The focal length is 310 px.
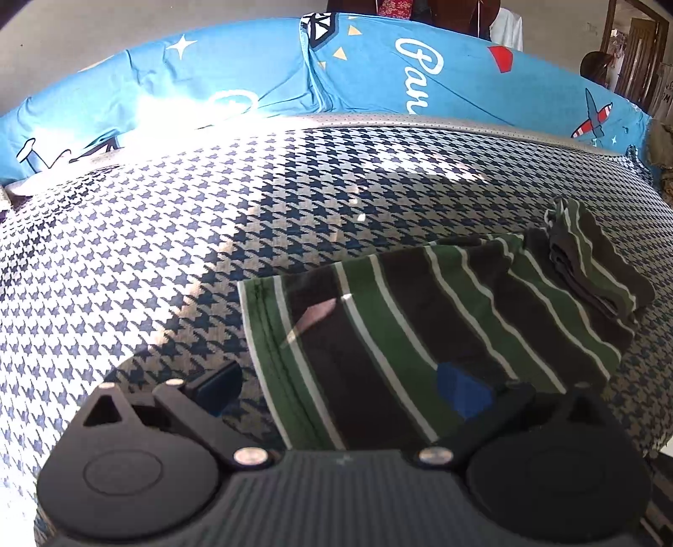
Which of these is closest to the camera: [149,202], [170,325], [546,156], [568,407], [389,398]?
[568,407]

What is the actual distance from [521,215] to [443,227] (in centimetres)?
11.5

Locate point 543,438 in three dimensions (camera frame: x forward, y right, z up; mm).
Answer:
(59, 49, -36)

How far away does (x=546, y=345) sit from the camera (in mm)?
200

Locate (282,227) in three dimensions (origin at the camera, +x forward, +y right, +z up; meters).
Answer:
(0.276, -0.055, 0.057)

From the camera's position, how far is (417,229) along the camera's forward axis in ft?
0.935

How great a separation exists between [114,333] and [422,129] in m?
0.465

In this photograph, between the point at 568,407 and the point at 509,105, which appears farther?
the point at 509,105

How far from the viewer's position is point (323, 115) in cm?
40.1

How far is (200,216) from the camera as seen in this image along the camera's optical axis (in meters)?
0.282

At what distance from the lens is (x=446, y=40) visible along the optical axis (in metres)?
0.370

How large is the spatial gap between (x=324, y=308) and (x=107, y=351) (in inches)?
6.85

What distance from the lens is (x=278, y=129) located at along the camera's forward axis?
390 millimetres

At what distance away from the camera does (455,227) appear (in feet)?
0.957

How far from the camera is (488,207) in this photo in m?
0.317

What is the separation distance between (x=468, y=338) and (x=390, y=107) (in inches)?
15.37

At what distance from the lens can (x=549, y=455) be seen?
5.3 cm

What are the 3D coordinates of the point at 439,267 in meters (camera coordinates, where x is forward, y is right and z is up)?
(0.244, 0.077, 0.018)

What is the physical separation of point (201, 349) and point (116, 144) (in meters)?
0.386

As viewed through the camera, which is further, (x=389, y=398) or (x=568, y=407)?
(x=389, y=398)

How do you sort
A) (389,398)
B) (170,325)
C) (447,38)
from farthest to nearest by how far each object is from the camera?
1. (447,38)
2. (170,325)
3. (389,398)

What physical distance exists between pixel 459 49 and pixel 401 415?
54.2 centimetres

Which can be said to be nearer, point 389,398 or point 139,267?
point 389,398
